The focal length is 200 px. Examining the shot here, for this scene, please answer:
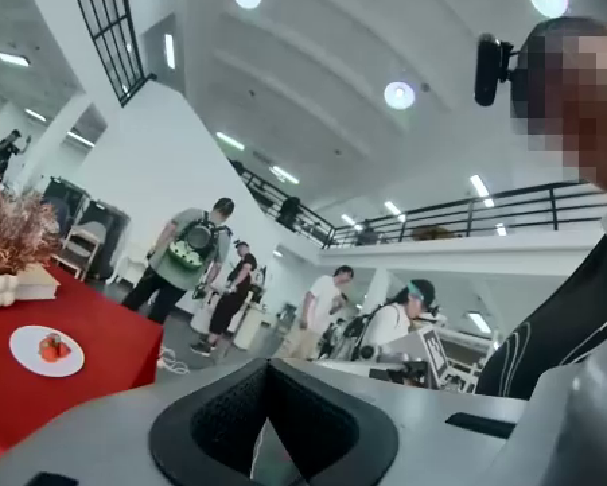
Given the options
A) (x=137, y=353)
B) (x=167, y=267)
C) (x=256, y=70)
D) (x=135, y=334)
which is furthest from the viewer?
(x=256, y=70)

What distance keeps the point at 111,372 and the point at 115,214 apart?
2.720 m

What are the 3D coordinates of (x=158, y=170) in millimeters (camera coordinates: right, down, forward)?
(-2342, -1270, 2749)

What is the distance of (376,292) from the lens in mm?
3464

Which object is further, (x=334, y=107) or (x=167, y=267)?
(x=334, y=107)

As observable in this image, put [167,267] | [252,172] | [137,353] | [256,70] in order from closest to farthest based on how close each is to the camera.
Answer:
1. [137,353]
2. [167,267]
3. [256,70]
4. [252,172]

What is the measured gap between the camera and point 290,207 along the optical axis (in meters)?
5.637

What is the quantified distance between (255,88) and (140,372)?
5806 millimetres

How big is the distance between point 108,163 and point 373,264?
5086 mm

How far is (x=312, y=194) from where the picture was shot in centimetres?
638.5

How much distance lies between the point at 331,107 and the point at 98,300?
5475 millimetres

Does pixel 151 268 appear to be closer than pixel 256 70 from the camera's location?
Yes

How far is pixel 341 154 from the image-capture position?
18.164ft

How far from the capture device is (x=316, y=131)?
510.8cm

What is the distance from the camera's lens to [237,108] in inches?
190.79

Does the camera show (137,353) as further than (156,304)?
No

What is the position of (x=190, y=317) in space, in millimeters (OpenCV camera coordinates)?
(-1802, 1204, 2818)

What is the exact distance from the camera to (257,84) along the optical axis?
13.820ft

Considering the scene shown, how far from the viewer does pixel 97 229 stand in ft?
5.403

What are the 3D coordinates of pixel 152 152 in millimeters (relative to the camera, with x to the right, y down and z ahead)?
(-2474, -1611, 2729)

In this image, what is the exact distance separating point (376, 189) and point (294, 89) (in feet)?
11.432

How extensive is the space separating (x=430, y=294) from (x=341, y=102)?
476.2 centimetres

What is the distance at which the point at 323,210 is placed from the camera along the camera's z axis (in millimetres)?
6317
